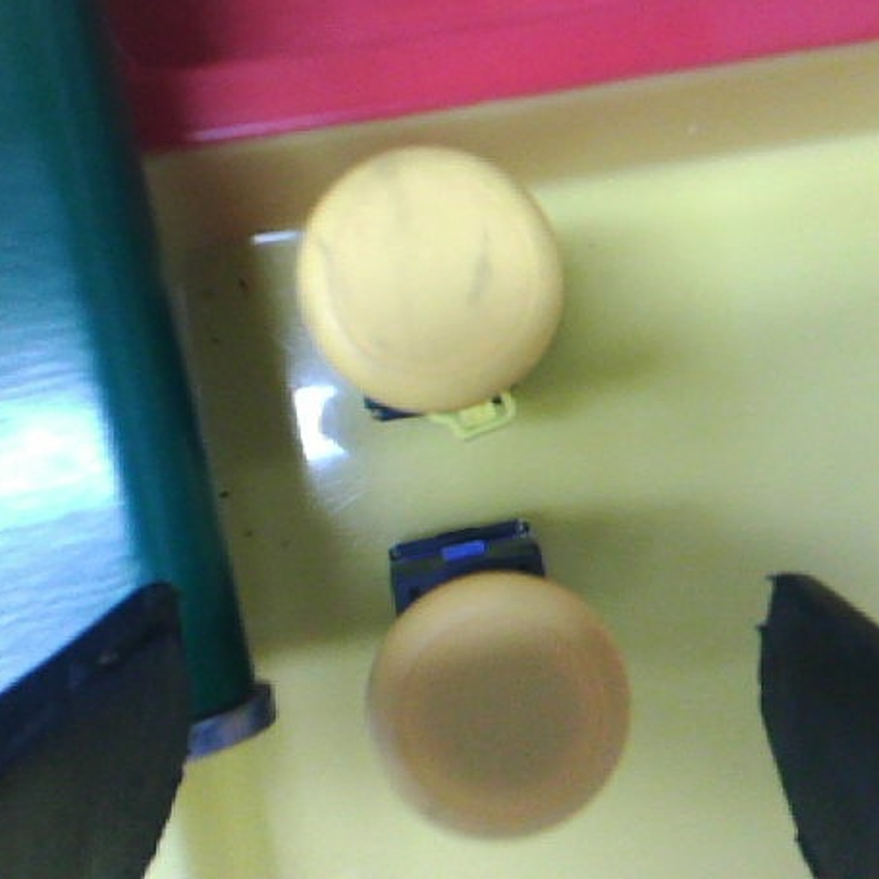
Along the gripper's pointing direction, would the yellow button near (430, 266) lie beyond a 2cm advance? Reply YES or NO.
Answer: YES.
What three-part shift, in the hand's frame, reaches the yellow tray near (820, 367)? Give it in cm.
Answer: Right: 7.6cm / up: 0.0cm / forward: 10.9cm.
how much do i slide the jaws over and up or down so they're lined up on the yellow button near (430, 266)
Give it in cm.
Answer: Left: 0.9cm / up: 4.0cm.
